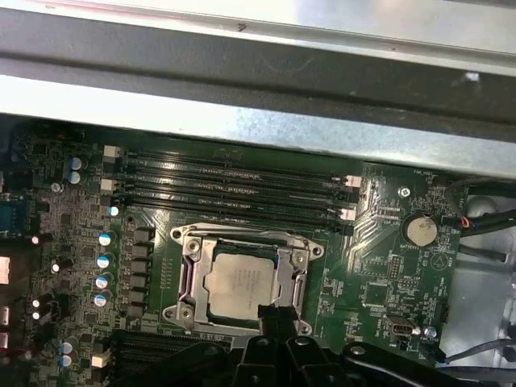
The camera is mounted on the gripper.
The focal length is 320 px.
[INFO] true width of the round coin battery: 0.023 m
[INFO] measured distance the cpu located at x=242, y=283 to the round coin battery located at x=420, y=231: 0.123 m
